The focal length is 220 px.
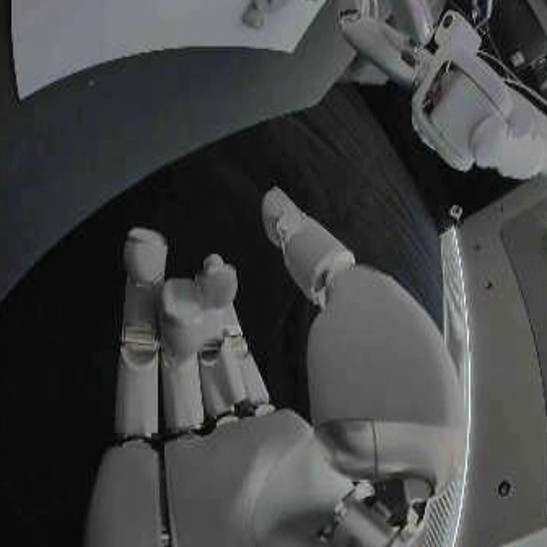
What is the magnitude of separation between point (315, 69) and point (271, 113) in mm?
151

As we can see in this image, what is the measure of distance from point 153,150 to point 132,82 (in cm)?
11.7

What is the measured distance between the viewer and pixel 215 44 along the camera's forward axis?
0.198 m

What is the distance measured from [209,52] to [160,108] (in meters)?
0.079

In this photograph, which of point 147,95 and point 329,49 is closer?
point 147,95

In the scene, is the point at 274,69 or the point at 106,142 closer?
the point at 106,142

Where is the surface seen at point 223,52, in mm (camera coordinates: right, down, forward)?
(-63, -226, 225)

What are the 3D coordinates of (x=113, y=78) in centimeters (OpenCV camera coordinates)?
(-14.2, -14.0, 13.6)

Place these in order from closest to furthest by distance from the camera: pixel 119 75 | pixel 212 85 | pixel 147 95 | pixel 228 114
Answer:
pixel 119 75
pixel 147 95
pixel 212 85
pixel 228 114

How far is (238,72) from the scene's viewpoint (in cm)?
28.2

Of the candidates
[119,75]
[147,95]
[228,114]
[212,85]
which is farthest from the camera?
[228,114]

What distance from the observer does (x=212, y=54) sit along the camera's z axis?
0.213 meters

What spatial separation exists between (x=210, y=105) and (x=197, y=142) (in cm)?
6.9

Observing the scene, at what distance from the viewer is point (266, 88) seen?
1.271 feet

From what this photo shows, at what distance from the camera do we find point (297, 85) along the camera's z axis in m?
0.480

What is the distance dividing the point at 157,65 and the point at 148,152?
117mm

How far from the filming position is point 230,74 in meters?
0.272

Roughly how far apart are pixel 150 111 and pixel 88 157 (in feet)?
0.269

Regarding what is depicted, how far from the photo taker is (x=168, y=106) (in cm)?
22.8

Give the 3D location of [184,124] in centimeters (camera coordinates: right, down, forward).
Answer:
(-13.1, -17.8, 28.5)

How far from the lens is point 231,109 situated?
0.360m

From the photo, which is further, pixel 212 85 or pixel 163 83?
pixel 212 85

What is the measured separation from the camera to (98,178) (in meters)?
0.207
